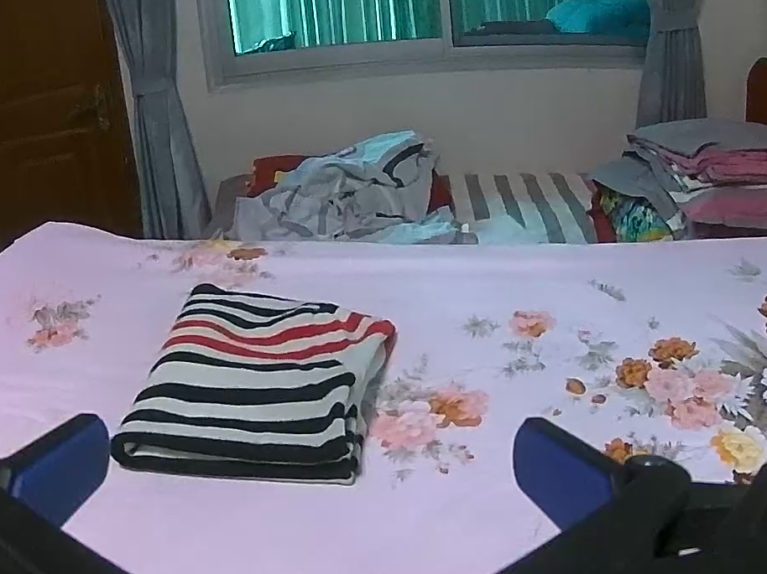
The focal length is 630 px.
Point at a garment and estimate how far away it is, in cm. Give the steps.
Position in the image: (255, 387)
Endpoints: (150, 373), (361, 406)
Apparent size = √((361 - 150)² + (406 - 373)²) = 214 px
Real size ≈ 20.4 cm
Depth = focal length × real size / apparent size = 630 × 20.4 / 214 = 60.1 cm
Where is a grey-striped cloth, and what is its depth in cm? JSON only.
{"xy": [549, 206], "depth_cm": 181.6}
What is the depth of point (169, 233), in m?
2.26
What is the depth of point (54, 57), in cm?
214.7
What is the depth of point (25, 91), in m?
2.23
